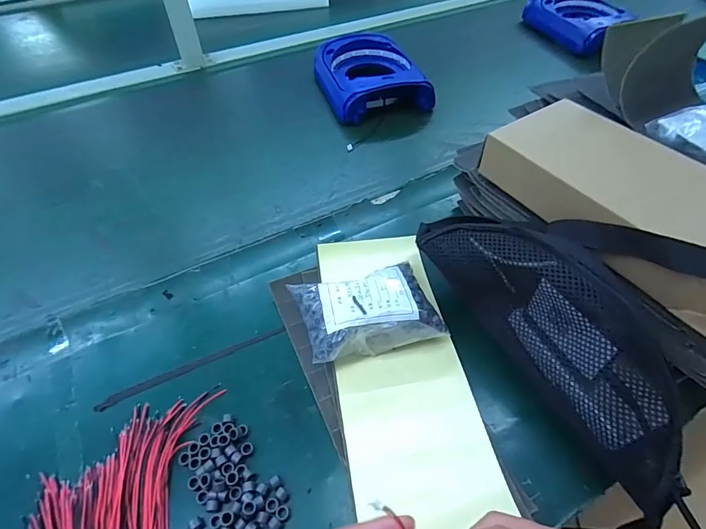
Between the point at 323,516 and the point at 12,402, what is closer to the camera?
the point at 323,516

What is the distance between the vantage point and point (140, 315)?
437mm

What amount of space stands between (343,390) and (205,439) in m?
0.13

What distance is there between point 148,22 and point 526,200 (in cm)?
119.8

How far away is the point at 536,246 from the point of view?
343 millimetres

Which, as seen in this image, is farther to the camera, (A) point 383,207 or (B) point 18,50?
(B) point 18,50

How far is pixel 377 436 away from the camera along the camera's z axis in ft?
1.15

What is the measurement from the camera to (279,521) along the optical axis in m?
0.31

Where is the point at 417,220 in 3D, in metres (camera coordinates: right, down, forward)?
(0.084, -0.058, 0.523)

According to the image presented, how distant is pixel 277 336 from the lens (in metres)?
0.42

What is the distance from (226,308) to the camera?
0.44m

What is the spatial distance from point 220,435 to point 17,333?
0.26 meters

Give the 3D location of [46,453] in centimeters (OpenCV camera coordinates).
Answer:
(-26.3, 16.2, 34.4)

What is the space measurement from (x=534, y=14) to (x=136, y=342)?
997 mm

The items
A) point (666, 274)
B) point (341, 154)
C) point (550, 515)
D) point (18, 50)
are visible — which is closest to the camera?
point (550, 515)

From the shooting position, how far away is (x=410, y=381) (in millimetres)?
381

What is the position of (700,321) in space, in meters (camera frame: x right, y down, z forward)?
(0.295, 0.049, 0.341)

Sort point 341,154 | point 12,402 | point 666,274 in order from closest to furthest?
point 666,274, point 12,402, point 341,154

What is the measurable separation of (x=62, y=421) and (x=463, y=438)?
0.36m

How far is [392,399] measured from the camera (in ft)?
1.22

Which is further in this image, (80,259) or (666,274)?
(80,259)

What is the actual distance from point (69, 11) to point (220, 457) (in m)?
1.25

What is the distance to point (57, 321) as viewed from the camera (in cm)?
43.3
